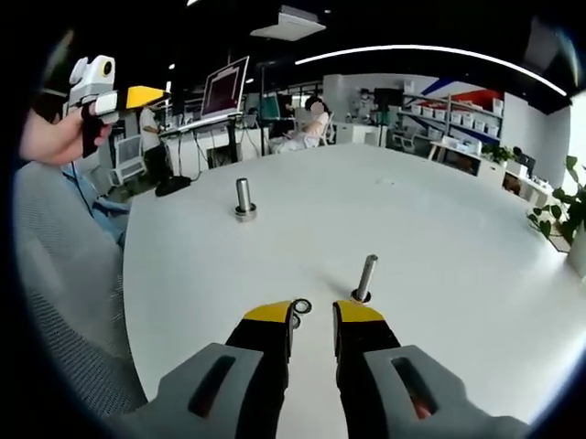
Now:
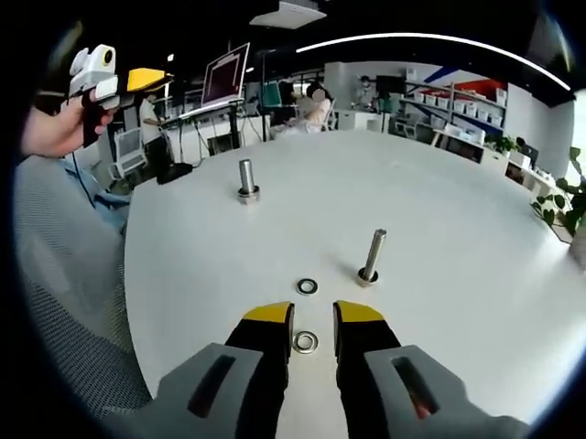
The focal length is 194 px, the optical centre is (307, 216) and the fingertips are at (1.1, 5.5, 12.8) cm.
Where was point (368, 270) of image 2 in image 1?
[361, 292]
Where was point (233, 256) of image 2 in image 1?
[229, 274]
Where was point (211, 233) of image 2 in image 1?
[208, 251]
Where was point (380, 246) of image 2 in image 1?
[372, 271]
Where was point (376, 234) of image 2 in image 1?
[368, 260]
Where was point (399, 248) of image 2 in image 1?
[392, 268]
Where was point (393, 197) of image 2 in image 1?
[387, 216]
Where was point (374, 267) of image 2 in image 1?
[367, 289]
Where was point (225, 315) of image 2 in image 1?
[221, 330]
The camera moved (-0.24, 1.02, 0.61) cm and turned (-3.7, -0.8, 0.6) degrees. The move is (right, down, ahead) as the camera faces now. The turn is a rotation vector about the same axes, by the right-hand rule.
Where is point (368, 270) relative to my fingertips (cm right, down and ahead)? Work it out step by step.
Same point in image 1: (361, 292)
Lens distortion: small
Corrected for the turn = (361, 292) rotated by (3.7, 0.8, -0.6) degrees = (363, 278)
Disparity in y = 278 - 270 = 8 px, too small to triangulate
Depth: about 15.4 cm
Right of the camera: about 5.2 cm
Down from the camera: about 4.6 cm
From the fingertips = (right, down, depth) - fingertips = (5.2, 4.6, 15.4) - (1.1, 5.5, 12.8) = (4.1, -0.9, 2.6) cm
Would closing now pinch that exact spot? no
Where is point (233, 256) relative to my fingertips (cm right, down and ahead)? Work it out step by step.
Same point in image 1: (229, 274)
Lens distortion: small
Corrected for the turn = (229, 274) rotated by (3.7, 0.8, -0.6) degrees = (234, 261)
Disparity in y = 261 - 256 = 5 px, too small to triangulate
Depth: about 19.3 cm
Right of the camera: about -7.9 cm
Down from the camera: about 4.3 cm
From the fingertips = (right, down, depth) - fingertips = (-7.9, 4.3, 19.3) - (1.1, 5.5, 12.8) = (-9.0, -1.2, 6.5) cm
Would closing now pinch that exact spot? no
